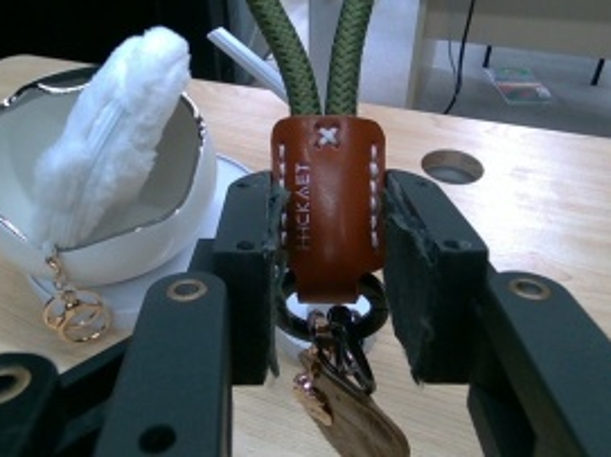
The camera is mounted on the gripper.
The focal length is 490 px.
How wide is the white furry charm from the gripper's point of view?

4.2cm

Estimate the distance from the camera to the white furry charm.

21.3cm

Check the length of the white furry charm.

12.0cm

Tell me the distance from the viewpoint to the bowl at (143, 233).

24.7cm

